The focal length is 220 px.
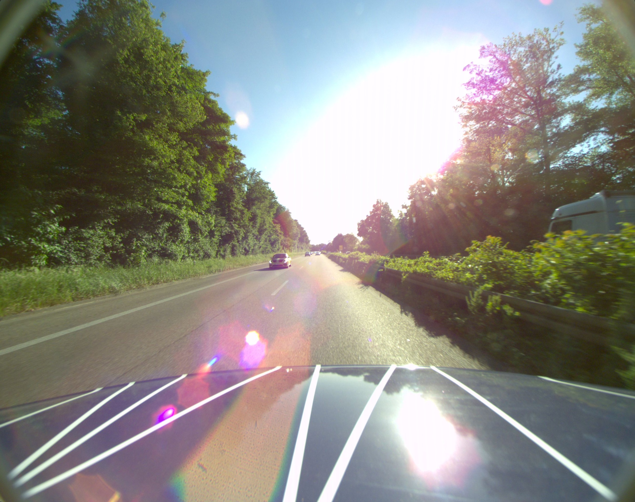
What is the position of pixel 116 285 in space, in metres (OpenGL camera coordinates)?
(-8.66, -1.35, -9.54)

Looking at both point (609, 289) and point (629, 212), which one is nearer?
point (609, 289)

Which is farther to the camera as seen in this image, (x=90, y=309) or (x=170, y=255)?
(x=170, y=255)

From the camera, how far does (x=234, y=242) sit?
3159 cm

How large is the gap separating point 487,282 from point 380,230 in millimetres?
63219

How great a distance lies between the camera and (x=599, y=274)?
2950 mm

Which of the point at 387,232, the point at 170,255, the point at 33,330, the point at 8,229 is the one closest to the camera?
the point at 33,330

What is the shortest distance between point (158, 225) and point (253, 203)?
81.1 ft

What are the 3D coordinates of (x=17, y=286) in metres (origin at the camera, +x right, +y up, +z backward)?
(-9.07, -0.98, -6.71)

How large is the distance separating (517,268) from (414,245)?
4178cm

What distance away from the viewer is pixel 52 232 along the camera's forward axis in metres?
9.52

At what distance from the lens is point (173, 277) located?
43.1 ft

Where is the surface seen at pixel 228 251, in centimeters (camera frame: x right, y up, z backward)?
(-1198, 23, -2952)

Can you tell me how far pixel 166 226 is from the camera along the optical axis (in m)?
16.9

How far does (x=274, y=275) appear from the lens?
1599cm

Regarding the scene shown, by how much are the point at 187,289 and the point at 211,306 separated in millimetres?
4599

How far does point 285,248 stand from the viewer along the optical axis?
7671cm

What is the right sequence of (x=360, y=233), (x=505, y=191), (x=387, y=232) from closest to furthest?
(x=505, y=191)
(x=387, y=232)
(x=360, y=233)

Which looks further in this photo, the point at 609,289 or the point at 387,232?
the point at 387,232

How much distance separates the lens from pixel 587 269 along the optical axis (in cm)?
300

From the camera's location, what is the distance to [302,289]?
9779 mm

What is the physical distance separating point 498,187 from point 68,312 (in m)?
32.7

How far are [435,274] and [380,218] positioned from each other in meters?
68.8
